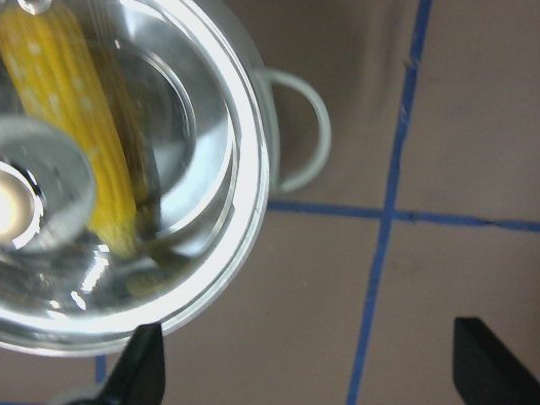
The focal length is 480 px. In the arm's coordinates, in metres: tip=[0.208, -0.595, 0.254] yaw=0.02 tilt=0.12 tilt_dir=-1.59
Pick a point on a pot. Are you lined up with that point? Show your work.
Pot: at (159, 70)
Where the gripper would land: (285, 159)
Gap right in the picture ≈ -0.089 m
Gap up in the picture ≈ 0.079 m
Picture right, in the arm's axes = (cos(yaw), sin(yaw)) = (cos(0.02), sin(0.02)) = (1.000, 0.020)
Picture up, in the arm's axes = (-sin(yaw), cos(yaw)) = (-0.020, 1.000)
Move = gap right * picture right + gap up * picture up = -0.089 * (1.000, 0.020) + 0.079 * (-0.020, 1.000) = (-0.091, 0.077) m
Goal = tip + move = (0.208, -0.595) + (-0.091, 0.077) = (0.117, -0.518) m
Distance to move = sqrt((-0.091)^2 + 0.077^2) = 0.119 m
Lined up (within 0.02 m)? 0.119 >= 0.02, so no
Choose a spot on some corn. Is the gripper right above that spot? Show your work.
Corn: at (47, 60)
Where the gripper would land: (285, 159)
Gap right in the picture ≈ -0.146 m
Gap up in the picture ≈ 0.088 m
Picture right, in the arm's axes = (cos(yaw), sin(yaw)) = (cos(0.02), sin(0.02)) = (1.000, 0.020)
Picture up, in the arm's axes = (-sin(yaw), cos(yaw)) = (-0.020, 1.000)
Move = gap right * picture right + gap up * picture up = -0.146 * (1.000, 0.020) + 0.088 * (-0.020, 1.000) = (-0.148, 0.085) m
Goal = tip + move = (0.208, -0.595) + (-0.148, 0.085) = (0.060, -0.510) m
Distance to move = sqrt((-0.148)^2 + 0.085^2) = 0.171 m
Lined up (within 0.02 m)? 0.171 >= 0.02, so no
